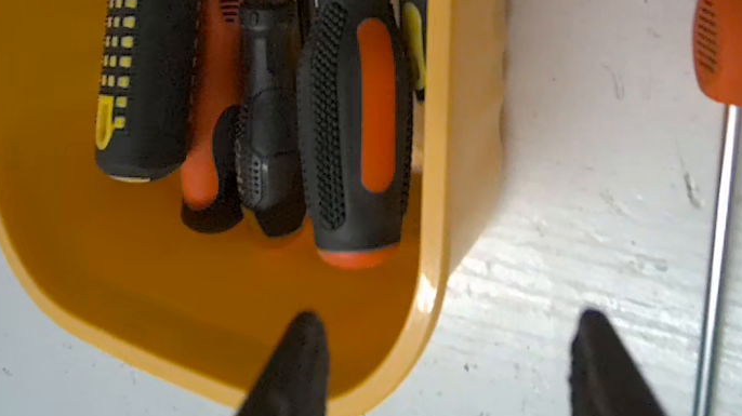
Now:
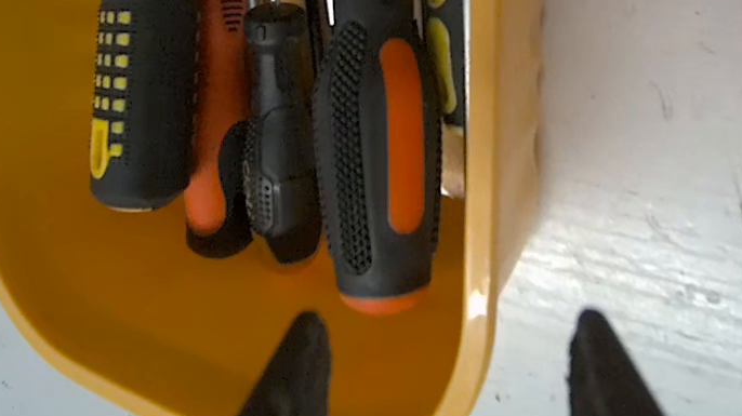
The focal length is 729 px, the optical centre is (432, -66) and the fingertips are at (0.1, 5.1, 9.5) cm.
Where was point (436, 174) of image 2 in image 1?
[406, 143]
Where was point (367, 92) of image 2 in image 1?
[344, 64]
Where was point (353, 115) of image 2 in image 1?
[331, 84]
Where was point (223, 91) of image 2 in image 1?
[219, 76]
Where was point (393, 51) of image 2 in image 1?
[369, 29]
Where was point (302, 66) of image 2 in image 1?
[290, 50]
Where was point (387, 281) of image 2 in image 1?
[359, 235]
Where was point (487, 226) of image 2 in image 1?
[440, 172]
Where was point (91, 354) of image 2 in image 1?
[91, 311]
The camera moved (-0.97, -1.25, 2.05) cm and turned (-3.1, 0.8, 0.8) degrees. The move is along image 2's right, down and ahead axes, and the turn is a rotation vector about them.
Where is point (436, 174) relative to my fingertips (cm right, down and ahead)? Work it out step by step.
In image 1: (406, 143)
Lens distortion: small
Corrected for the turn = (406, 143) rotated by (3.1, -0.8, -0.8) degrees = (399, 101)
Shift in y = 101 − 174 = -73 px
Pixels from centre = 101 − (-66) = 167 px
Depth = (focal length × move down − pixels from centre × move ahead) ÷ shift = (729 × (-1.25) − 167 × 2.05) ÷ (-73) = (-911.25 − 342.35) ÷ (-73) = -1253.6 ÷ (-73) = 17.2 cm
Right of the camera ≈ 0.1 cm
Down from the camera ≈ 5.2 cm
From the fingertips = (right, down, depth) − fingertips = (0.1, 5.2, 17.2) − (0.1, 5.1, 9.5) = (0.0, 0.1, 7.7) cm
Would the fingertips close on that exact spot? no
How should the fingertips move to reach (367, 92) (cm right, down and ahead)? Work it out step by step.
In image 1: (344, 64)
Lens distortion: small
Corrected for the turn = (344, 64) rotated by (3.1, -0.8, -0.8) degrees = (336, 25)
Shift in y = 25 − 92 = -67 px
Pixels from centre = 25 − (-66) = 91 px
Depth = (focal length × move down − pixels from centre × move ahead) ÷ shift = (729 × (-1.25) − 91 × 2.05) ÷ (-67) = (-911.25 − 186.55) ÷ (-67) = -1097.8 ÷ (-67) = 16.4 cm
Right of the camera ≈ -1.5 cm
Down from the camera ≈ 3.3 cm
From the fingertips = (right, down, depth) − fingertips = (-1.5, 3.3, 16.4) − (0.1, 5.1, 9.5) = (-1.6, -1.8, 6.9) cm
Would the fingertips close on that exact spot? no
